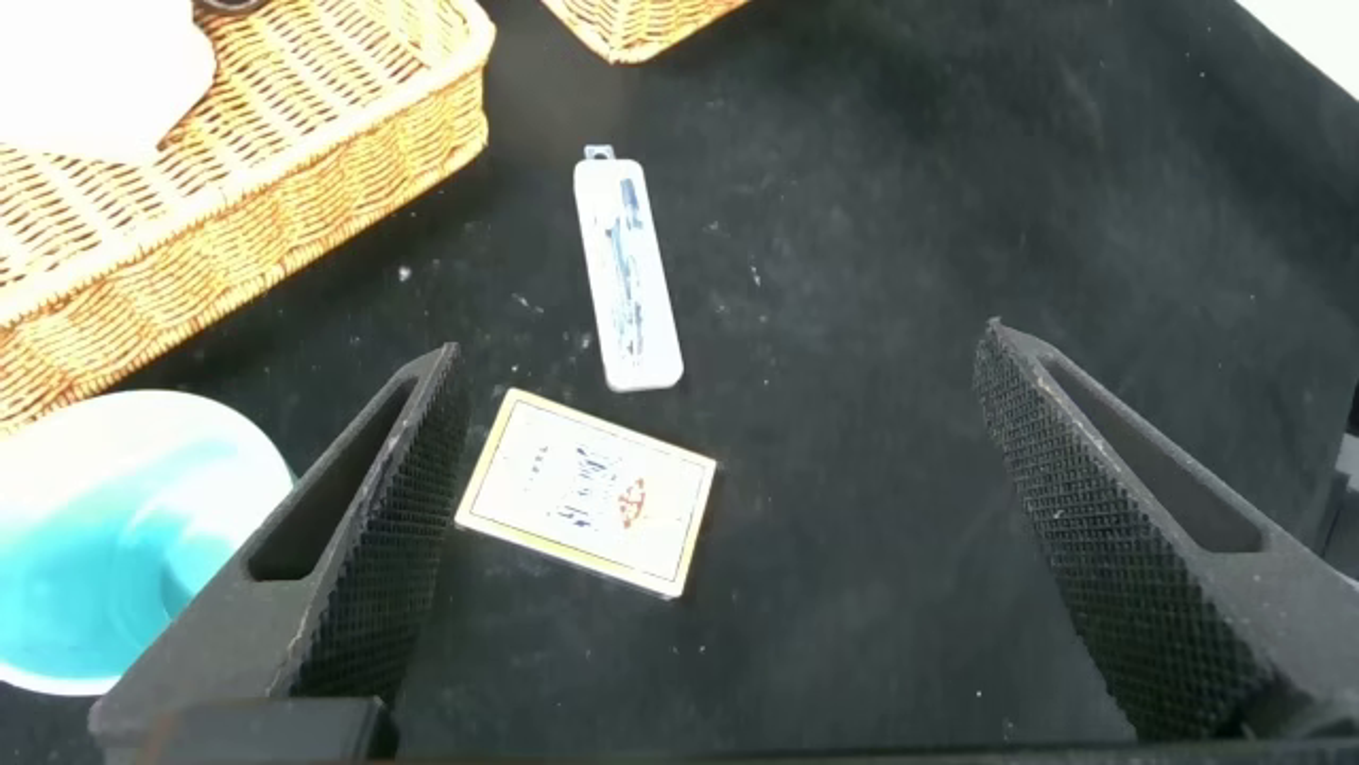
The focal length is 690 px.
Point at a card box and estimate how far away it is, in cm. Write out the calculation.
Position in the image: (589, 494)
Opposite edges: (481, 454), (699, 531)
Size in pixels = √((699 − 481)² + (531 − 454)²) = 231 px
Real size ≈ 9.7 cm
Distance = focal length × real size / size in pixels = 690 × 9.7 / 231 = 29.0 cm
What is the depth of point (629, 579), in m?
0.279
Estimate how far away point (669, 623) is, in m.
0.292
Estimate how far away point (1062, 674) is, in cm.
32.7
